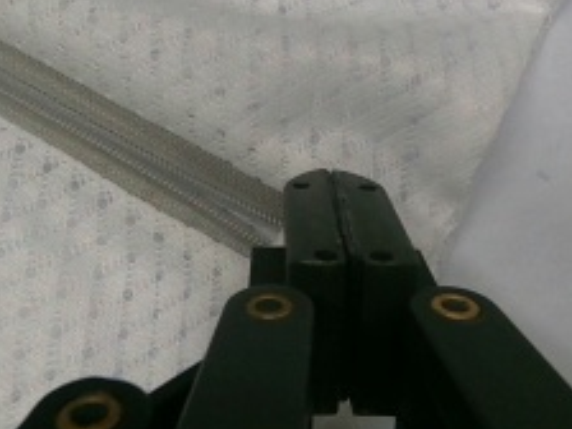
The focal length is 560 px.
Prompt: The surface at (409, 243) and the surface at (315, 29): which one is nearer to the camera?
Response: The surface at (409, 243).

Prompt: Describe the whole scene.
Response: A black gripper with its two fingers together reaches in from the bottom of the view. Beneath it is white fabric with a pattern of small holes, and a grey zipper runs diagonally across it from the left towards the fingertips. A smooth, pale surface shows on the right.

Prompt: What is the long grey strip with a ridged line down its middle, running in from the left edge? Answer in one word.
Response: Zipper

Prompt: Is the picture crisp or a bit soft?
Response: A bit soft and low in resolution

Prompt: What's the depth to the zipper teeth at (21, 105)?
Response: 10.7cm.

